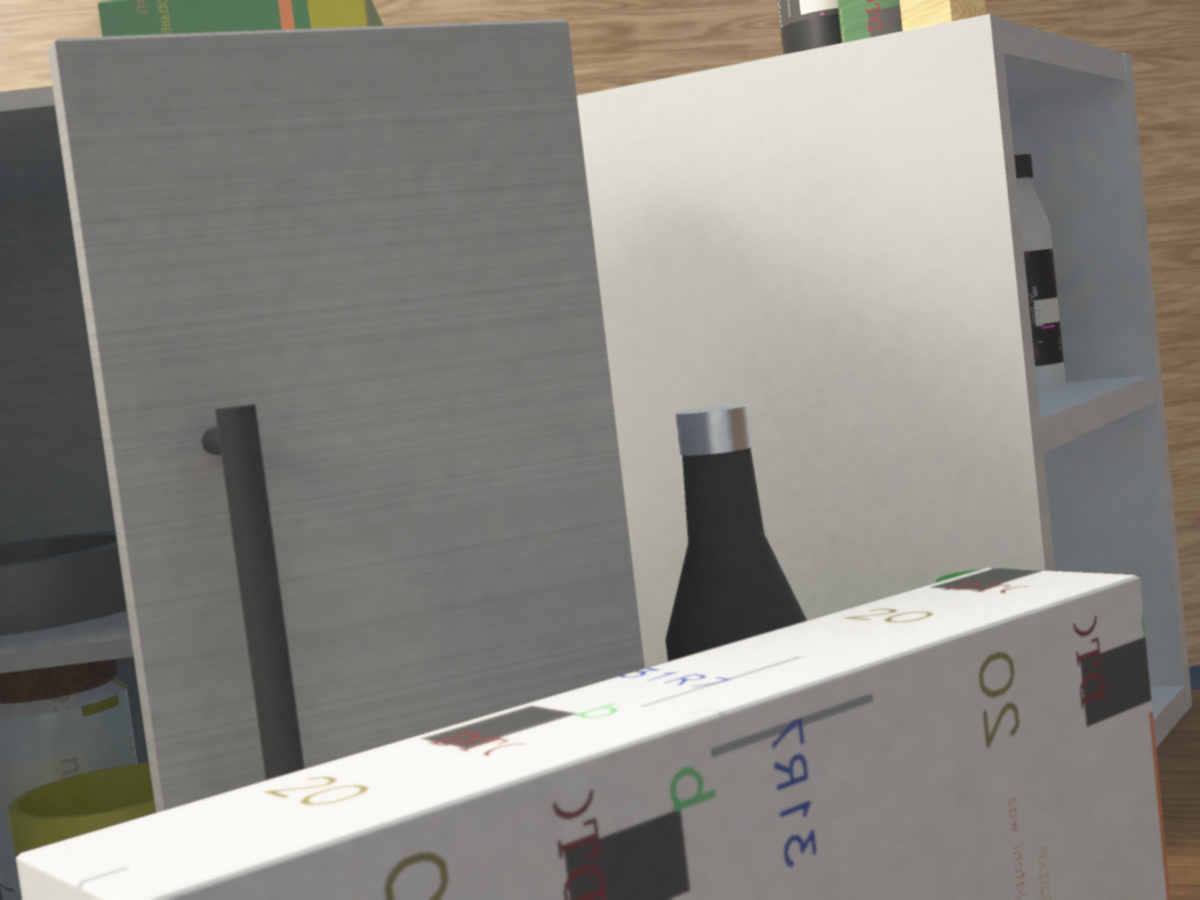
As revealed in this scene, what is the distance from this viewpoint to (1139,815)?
1.533ft

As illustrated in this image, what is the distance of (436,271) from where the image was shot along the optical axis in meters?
0.523

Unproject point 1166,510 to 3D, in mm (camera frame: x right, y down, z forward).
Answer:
(333, 36, 1005)

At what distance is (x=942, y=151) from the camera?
790mm

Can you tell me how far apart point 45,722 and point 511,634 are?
27.2cm

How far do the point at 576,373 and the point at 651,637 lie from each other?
0.381 m

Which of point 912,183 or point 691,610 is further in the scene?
point 912,183

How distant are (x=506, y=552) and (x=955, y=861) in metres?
0.179

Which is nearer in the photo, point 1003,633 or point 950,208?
point 1003,633

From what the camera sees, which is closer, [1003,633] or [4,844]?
[1003,633]

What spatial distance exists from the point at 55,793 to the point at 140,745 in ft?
0.535

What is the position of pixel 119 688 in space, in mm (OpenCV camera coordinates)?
(-207, 103, 738)

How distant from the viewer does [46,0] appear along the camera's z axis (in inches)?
141.66

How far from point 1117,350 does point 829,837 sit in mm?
684

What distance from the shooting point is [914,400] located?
2.666 ft

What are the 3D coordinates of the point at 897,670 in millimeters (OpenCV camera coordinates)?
(71, 52, 406)

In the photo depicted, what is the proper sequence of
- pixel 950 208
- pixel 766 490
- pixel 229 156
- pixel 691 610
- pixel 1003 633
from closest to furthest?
pixel 1003 633 < pixel 229 156 < pixel 691 610 < pixel 950 208 < pixel 766 490

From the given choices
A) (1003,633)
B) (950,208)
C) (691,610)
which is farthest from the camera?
(950,208)

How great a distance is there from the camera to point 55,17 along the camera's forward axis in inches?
141.89

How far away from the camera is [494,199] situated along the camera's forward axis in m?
0.531

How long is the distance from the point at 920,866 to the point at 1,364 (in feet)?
1.822

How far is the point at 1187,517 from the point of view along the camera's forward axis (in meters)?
4.274

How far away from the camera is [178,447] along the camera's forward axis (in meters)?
0.491
